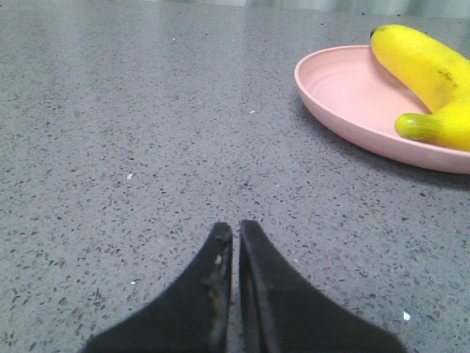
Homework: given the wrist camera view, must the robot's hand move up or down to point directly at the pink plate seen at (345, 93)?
up
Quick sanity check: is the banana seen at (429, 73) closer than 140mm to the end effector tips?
no
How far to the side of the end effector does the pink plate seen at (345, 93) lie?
right: 103mm
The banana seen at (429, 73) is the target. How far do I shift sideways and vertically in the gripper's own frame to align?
right: 154mm, up: 36mm
